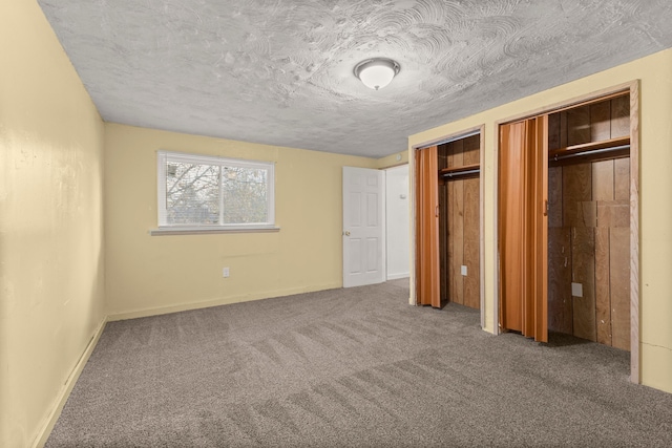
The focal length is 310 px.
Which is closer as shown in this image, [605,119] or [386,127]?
[605,119]

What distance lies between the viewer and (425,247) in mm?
4062

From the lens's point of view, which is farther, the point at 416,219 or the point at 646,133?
the point at 416,219

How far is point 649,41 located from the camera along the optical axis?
1930 mm

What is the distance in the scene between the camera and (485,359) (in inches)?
98.2

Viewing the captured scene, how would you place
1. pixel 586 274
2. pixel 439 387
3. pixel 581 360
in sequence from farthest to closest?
pixel 586 274 → pixel 581 360 → pixel 439 387

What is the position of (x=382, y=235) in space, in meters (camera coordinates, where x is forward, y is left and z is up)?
(5.68, -0.87, -0.21)

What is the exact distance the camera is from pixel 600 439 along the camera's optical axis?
158 centimetres

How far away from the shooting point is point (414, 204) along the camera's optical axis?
4129mm

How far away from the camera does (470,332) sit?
10.2 ft

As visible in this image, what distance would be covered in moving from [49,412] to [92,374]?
2.02 ft

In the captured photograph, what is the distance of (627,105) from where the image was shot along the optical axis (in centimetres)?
262

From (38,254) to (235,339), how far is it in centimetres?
176

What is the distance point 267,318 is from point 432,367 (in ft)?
6.53

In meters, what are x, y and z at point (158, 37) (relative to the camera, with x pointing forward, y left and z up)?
(1.88, 1.10, 1.15)

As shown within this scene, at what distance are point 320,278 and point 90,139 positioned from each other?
346 centimetres

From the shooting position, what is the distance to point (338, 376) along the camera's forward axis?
2232 mm

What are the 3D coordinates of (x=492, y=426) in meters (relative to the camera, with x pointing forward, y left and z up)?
(1.68, -0.86, -1.11)

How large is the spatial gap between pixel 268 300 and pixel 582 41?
4.20 meters

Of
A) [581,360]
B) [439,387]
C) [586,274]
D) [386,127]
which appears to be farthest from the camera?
[386,127]

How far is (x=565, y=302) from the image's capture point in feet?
10.1

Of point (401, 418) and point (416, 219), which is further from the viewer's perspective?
point (416, 219)

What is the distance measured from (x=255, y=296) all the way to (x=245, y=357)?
6.37ft
